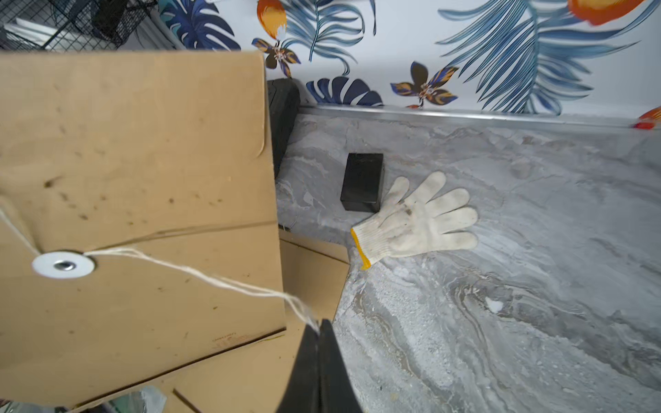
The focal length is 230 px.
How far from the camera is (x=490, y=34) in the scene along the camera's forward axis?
374 millimetres

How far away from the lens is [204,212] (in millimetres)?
151

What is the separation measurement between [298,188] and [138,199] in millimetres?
402

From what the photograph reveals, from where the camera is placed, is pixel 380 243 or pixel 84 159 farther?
pixel 380 243

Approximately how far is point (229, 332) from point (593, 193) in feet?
1.84

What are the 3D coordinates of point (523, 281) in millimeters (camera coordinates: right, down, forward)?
(297, 108, 337)

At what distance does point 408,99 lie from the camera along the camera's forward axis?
21.17 inches

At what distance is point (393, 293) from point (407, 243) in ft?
0.27

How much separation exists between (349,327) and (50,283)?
1.153 feet

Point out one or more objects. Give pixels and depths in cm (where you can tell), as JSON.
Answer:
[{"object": "small black box", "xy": [362, 180], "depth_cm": 43.7}, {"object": "knitted white glove", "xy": [419, 221], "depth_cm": 41.3}, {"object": "string", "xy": [200, 275]}]

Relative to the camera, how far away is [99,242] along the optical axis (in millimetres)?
142

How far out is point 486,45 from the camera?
38.9 centimetres

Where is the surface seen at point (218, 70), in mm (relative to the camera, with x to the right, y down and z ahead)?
(-48, -57, 108)

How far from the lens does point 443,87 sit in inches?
18.92

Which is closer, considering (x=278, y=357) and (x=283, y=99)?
(x=278, y=357)

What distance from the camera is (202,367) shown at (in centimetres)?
42.1

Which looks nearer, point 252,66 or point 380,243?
point 252,66

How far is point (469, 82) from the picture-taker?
0.45 meters
